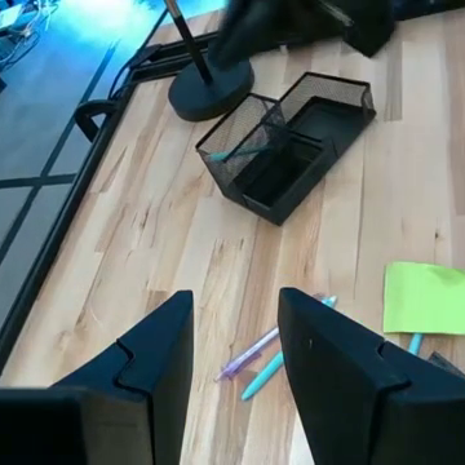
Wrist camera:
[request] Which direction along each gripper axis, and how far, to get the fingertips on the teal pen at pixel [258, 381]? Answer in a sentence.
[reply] The three-part move needed to put the fingertips on the teal pen at pixel [258, 381] is 4.7 cm right, 22.5 cm down and 24.9 cm forward.
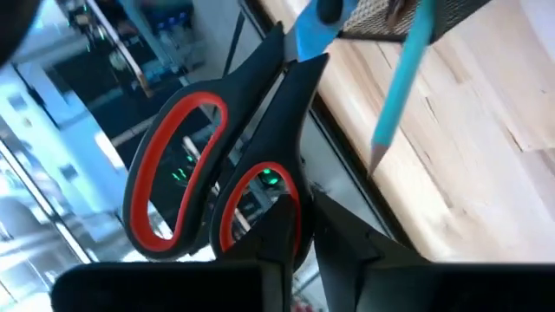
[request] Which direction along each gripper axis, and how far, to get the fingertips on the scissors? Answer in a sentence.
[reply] The three-part move needed to put the fingertips on the scissors is 0.6 cm left, 5.8 cm up and 2.0 cm forward.
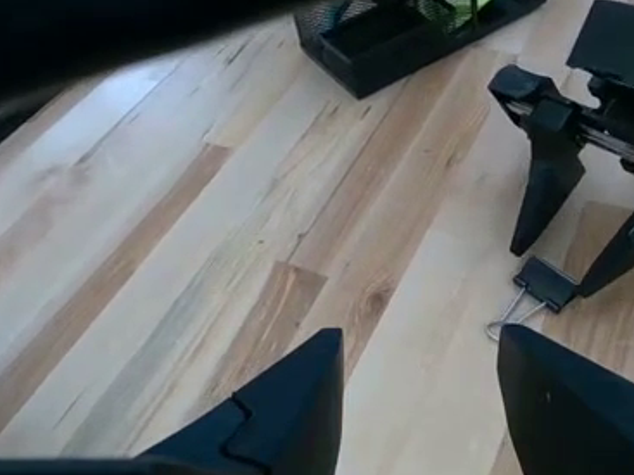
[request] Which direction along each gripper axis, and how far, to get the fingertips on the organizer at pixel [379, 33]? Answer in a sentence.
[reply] The three-part move needed to put the fingertips on the organizer is 0.7 cm left, 7.2 cm up and 43.0 cm forward.
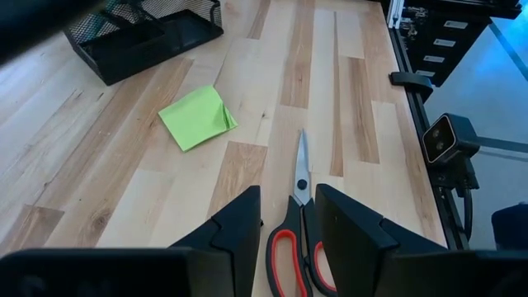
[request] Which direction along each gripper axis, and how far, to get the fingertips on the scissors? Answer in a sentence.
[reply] The three-part move needed to put the fingertips on the scissors is 2.5 cm right, 8.8 cm down and 13.8 cm forward.
